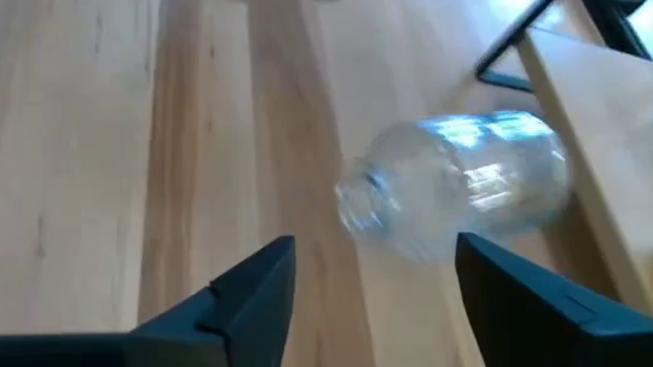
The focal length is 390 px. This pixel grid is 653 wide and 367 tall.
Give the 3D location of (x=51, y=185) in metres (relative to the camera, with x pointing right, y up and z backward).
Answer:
(-0.099, -0.001, -0.143)

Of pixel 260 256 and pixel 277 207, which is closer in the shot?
pixel 260 256

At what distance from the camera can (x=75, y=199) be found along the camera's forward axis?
0.144m

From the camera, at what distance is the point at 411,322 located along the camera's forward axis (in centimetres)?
17.1

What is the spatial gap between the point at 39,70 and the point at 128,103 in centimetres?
3.5

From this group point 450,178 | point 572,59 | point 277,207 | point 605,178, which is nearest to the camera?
point 450,178

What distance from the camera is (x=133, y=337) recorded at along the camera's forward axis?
37 mm

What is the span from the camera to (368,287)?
0.562 ft

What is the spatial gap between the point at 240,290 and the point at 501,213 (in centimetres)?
11.9

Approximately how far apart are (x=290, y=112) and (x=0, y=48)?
12.0 cm

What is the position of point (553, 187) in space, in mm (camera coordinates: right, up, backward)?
(99, -2, -167)

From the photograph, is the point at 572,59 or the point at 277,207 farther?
the point at 572,59

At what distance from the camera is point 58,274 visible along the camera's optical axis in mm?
132

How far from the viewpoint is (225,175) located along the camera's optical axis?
170 millimetres

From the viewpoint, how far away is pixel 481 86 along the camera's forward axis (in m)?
0.271

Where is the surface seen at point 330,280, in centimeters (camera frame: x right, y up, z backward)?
(0.2, -4.1, -16.7)

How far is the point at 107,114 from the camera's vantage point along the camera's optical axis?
0.534 ft

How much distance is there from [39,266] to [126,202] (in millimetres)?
34

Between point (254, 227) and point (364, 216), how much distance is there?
46 millimetres

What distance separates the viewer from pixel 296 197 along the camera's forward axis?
178 millimetres

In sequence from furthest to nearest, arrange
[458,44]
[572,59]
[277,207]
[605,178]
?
1. [458,44]
2. [572,59]
3. [605,178]
4. [277,207]

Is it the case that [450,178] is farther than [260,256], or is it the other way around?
[450,178]

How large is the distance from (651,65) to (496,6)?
12.6 centimetres
